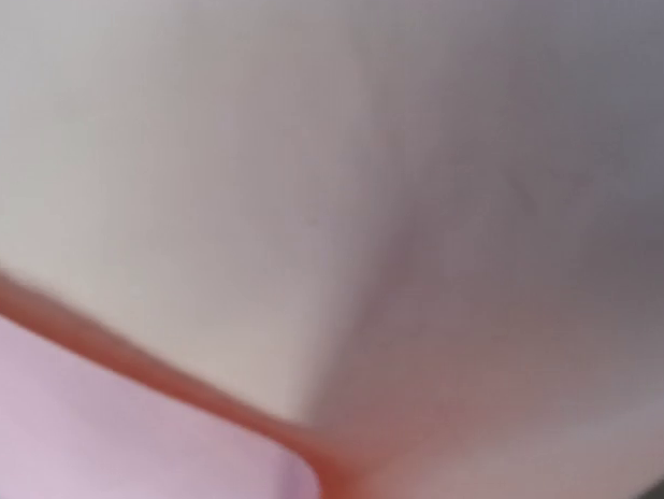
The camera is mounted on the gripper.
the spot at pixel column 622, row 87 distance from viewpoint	2 in.
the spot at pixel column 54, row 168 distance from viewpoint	4 in.
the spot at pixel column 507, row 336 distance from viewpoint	3 in.
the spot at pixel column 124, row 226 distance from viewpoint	4 in.
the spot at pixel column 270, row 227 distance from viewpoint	3 in.
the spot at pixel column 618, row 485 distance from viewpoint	3 in.
